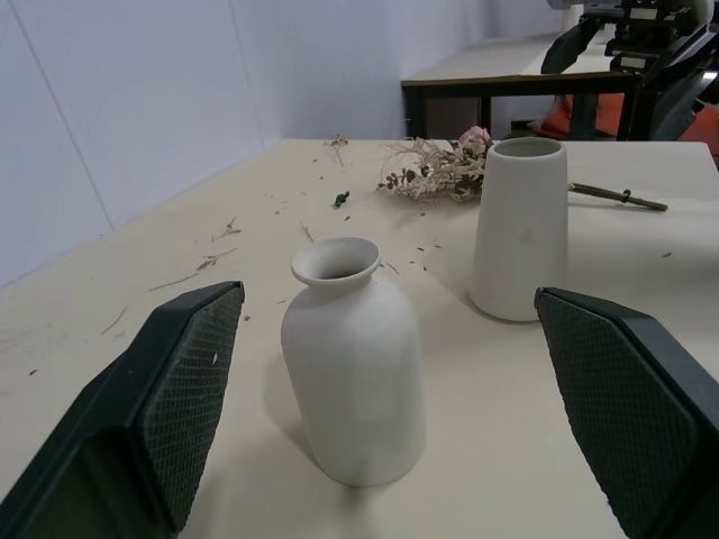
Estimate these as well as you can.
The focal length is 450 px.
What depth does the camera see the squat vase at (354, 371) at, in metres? ~0.209 metres
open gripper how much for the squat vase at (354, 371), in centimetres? ~6.7 centimetres
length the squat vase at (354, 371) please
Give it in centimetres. ~14.0 centimetres
